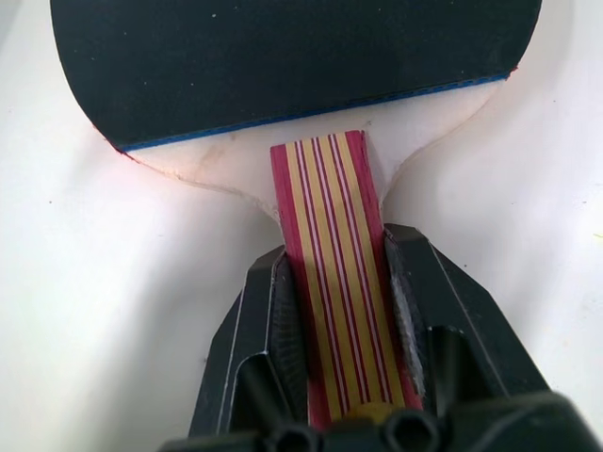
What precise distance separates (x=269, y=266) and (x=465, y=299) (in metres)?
0.039

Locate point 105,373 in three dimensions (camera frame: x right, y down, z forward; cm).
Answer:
(-5.4, 4.2, 10.4)

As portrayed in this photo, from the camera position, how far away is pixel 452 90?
3.87 inches

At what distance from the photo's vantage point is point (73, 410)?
0.334ft

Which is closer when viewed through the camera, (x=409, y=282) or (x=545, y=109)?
(x=409, y=282)

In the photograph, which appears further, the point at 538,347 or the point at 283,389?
the point at 538,347

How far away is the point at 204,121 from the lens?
0.323 feet

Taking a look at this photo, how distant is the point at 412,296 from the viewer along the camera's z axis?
0.218 feet

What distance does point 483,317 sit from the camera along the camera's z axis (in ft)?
0.205

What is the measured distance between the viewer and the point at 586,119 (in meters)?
0.106

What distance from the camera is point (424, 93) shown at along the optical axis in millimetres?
98

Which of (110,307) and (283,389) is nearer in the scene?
(283,389)

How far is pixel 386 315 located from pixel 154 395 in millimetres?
68

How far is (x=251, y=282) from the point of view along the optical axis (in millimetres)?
76

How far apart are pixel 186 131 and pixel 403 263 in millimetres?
66

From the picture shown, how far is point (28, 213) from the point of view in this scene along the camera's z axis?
115 mm

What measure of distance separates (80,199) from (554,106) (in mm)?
146

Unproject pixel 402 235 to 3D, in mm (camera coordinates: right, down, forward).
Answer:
(23, 2, 81)

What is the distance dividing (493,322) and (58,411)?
4.42 inches

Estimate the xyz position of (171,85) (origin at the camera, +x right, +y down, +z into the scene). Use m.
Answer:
(-0.034, -0.038, 0.099)

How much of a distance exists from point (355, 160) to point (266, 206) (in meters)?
0.026
